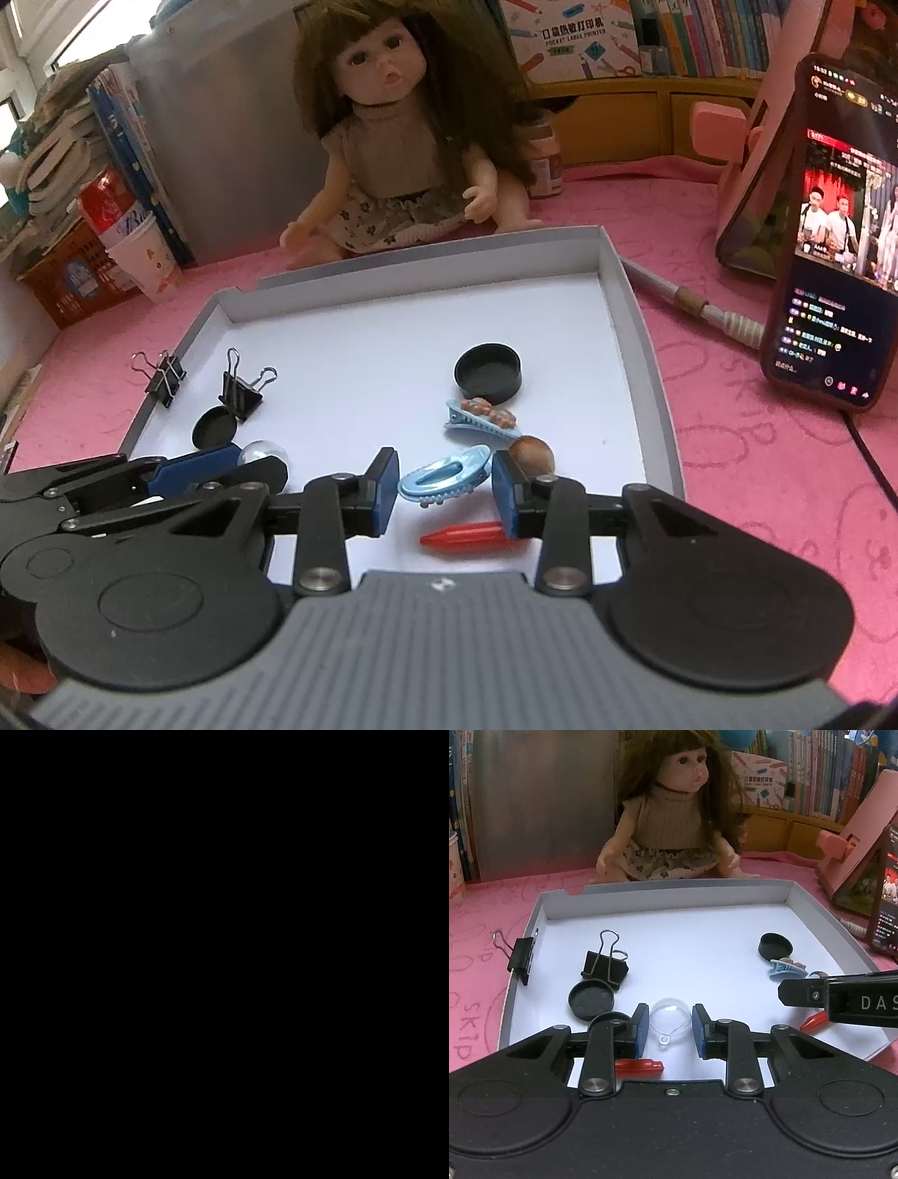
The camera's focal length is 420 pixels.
the pen at pixel (x=697, y=306) to the shallow white box lid at pixel (x=613, y=282) dist	50 millimetres
measured depth of the light blue hair clip at pixel (x=444, y=477)	150 millimetres
Euclidean distance the brown nut at pixel (x=534, y=453) to the point at (x=607, y=67)	341 millimetres
the point at (x=481, y=355) distance from viewpoint	216 millimetres
depth to the shallow white box lid at pixel (x=613, y=282)	219 millimetres
depth reading for the pen at pixel (x=697, y=306)	195 millimetres
true distance the light blue hair clip at pixel (x=444, y=477) to the point at (x=133, y=499)	151 millimetres
est. distance the point at (x=778, y=242) to the point at (x=431, y=65)	263 millimetres
